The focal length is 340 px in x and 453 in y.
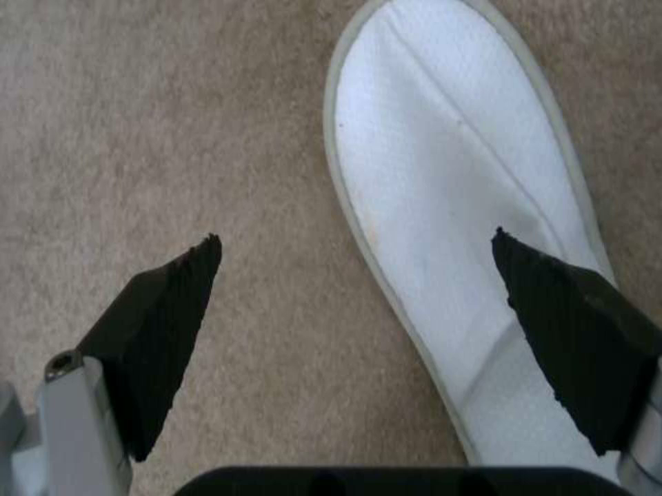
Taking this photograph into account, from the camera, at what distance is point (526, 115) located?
0.166 metres

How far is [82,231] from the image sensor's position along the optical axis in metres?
0.276

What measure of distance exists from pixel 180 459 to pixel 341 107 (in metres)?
0.225

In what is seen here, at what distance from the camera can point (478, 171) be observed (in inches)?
6.31

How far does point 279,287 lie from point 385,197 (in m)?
0.088

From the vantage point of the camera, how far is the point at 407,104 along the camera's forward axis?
0.170 m

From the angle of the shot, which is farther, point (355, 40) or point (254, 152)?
point (254, 152)

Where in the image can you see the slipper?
(455, 179)

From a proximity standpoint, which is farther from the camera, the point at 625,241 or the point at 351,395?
the point at 351,395

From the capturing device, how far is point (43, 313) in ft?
0.959

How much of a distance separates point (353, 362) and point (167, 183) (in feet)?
0.555

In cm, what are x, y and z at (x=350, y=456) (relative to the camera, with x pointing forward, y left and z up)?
(21.2, -1.2, -10.0)

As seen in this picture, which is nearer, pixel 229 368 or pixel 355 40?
pixel 355 40

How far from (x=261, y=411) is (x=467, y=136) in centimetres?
18.3

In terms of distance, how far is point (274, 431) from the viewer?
0.227 metres

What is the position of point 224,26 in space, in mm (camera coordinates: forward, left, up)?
(232, 75, 116)

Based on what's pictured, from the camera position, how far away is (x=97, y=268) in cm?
27.3

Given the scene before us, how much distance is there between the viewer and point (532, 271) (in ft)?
0.334
